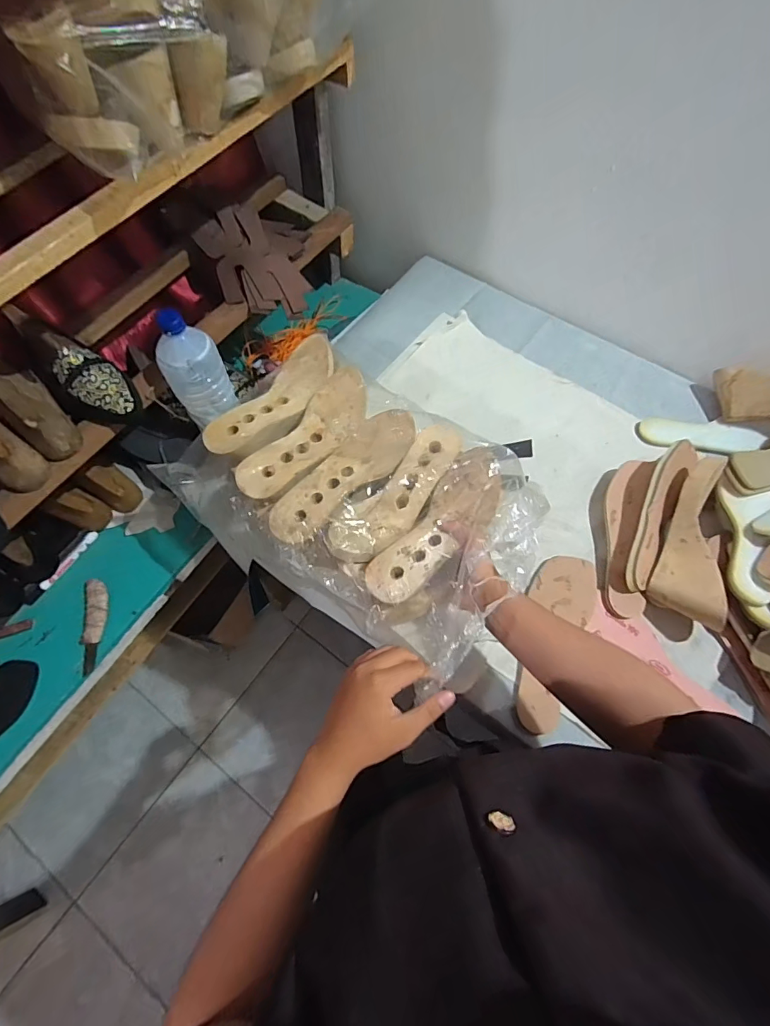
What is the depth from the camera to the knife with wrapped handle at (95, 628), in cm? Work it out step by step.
Edge pixels: (96, 578), (88, 675)
Actual span across the view: about 15.8 cm
Span in the image = sqrt((96 - 88)^2 + (675 - 578)^2) = 97 px
Focal length: about 450 px
Depth = focal length * actual span / span in the image = 450 * 15.8 / 97 = 73.3 cm
